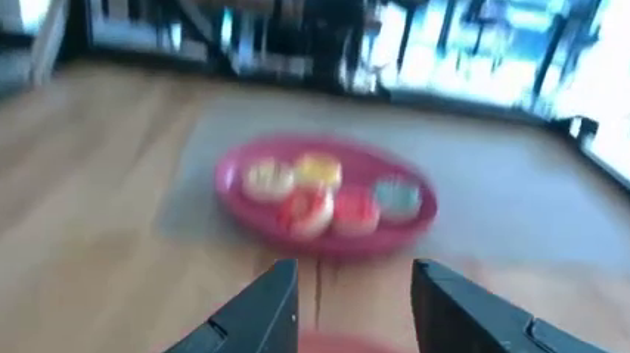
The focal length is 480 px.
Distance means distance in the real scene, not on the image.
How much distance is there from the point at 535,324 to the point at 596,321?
0.329 m

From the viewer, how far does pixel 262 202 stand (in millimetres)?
411

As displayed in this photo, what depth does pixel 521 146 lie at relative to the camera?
2.211ft

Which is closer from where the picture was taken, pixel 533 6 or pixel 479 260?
pixel 479 260

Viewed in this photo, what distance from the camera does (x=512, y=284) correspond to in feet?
1.209

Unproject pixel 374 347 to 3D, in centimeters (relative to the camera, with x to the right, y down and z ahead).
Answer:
(3.5, 10.1, 27.5)

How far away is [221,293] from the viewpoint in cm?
31.5

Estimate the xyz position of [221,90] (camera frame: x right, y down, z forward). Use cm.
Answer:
(-13.3, -12.3, 70.1)

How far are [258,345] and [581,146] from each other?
2.404 ft

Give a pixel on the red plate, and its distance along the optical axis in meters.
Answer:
(325, 194), 0.387 meters

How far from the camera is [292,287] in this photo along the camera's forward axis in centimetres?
8.8

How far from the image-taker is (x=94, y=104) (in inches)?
23.04

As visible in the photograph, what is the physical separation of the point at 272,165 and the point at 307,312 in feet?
0.568

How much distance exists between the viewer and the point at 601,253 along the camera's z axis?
43.3cm

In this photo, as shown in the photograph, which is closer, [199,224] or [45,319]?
[45,319]

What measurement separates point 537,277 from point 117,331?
1.034 feet

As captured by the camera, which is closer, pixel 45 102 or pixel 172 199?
pixel 172 199

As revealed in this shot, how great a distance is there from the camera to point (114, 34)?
30.25 inches
